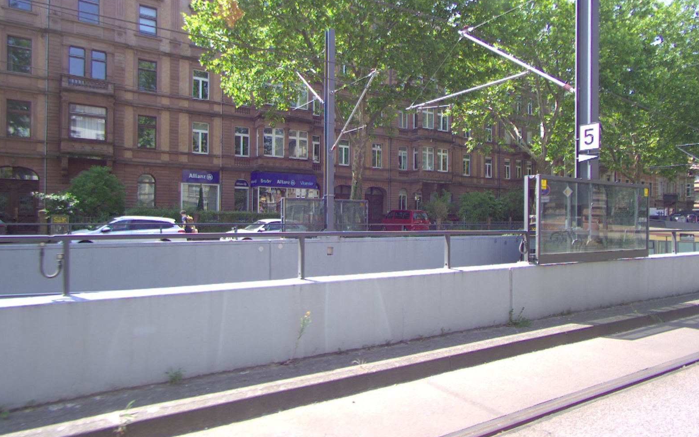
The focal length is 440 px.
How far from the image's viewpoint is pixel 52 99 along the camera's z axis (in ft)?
83.9

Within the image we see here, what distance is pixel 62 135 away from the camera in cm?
2486

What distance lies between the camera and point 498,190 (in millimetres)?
41514

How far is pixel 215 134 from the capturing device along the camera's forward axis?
31355 mm

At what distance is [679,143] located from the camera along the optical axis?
1492 inches

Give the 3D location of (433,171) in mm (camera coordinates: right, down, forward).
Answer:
(7878, -4239, 41454)

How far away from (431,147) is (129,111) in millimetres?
26058

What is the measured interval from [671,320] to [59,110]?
2933 cm

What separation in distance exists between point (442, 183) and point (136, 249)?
3579cm

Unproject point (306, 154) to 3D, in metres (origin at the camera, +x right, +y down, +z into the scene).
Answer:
(-3.37, -4.88, 34.07)

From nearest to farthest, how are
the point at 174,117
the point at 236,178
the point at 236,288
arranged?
1. the point at 236,288
2. the point at 174,117
3. the point at 236,178

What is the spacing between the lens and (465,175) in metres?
46.0

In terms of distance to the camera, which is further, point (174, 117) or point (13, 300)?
point (174, 117)

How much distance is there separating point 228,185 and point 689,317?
28736 mm

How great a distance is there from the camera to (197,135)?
30.8m

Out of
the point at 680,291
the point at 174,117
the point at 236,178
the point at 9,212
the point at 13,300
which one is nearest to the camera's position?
the point at 680,291

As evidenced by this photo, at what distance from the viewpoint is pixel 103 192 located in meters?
22.8

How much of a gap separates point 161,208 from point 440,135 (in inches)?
1079

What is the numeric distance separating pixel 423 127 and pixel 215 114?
19226 mm

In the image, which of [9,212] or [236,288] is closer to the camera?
[236,288]

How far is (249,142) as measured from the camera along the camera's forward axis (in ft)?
107

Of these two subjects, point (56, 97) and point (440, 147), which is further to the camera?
point (440, 147)

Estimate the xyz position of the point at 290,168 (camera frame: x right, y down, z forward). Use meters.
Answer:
(-4.50, -3.65, 32.94)
